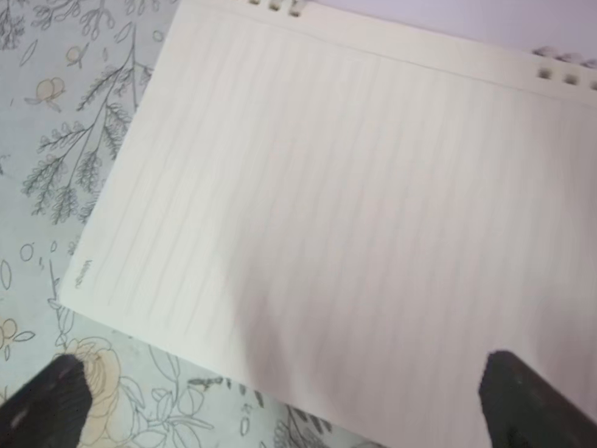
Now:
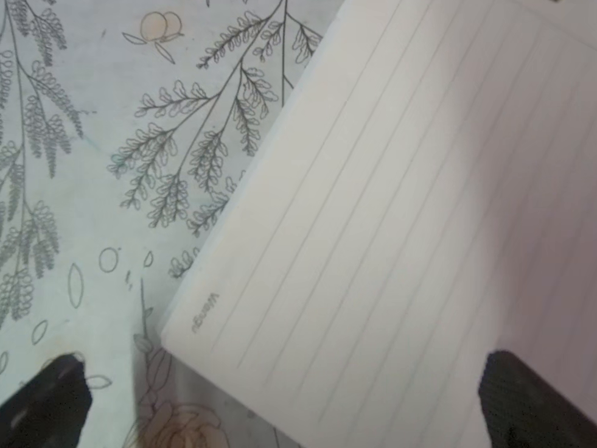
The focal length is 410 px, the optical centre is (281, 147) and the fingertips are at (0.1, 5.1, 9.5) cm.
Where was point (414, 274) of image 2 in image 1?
[221, 214]
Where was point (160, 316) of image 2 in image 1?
[60, 283]
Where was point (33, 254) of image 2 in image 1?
out of view
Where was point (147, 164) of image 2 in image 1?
[48, 182]
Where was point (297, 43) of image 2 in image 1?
[143, 80]
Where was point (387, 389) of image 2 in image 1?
[208, 299]
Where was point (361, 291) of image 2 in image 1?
[186, 236]
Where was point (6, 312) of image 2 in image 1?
out of view
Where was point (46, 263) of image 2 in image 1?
out of view
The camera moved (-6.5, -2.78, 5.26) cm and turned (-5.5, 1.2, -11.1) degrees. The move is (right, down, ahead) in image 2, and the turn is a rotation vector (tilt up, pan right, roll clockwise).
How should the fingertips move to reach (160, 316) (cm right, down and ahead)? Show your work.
Same point in image 1: (60, 283)
Lens distortion: small
Without the rotation = (60, 283) rotated by (5.5, -1.2, 11.1) degrees = (36, 197)
Disparity in x = 36 - 160 = -124 px
Pixels from centre = 36 - 281 = -245 px
Depth = (focal length · move right - pixels from centre · move ahead) / disparity = (410 · (-6.5) - (-245) · 5.26) / (-124) = (-2665 - (-1288.7)) / (-124) = -1376.3 / (-124) = 11.1 cm
Right of the camera ≈ -3.3 cm
Down from the camera ≈ 4.2 cm
From the fingertips = (right, down, depth) - fingertips = (-3.3, 4.2, 11.1) - (0.1, 5.1, 9.5) = (-3.4, -0.9, 1.6) cm
Would closing now pinch that exact spot? no
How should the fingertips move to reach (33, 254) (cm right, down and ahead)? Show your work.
Same point in image 1: out of view, so can't triangulate
Depth by eye ≈ 12.1 cm
Right of the camera ≈ -7.3 cm
Down from the camera ≈ 3.0 cm
From the fingertips = (right, down, depth) - fingertips = (-7.3, 3.0, 12.1) - (0.1, 5.1, 9.5) = (-7.4, -2.1, 2.6) cm
Would closing now pinch that exact spot? no
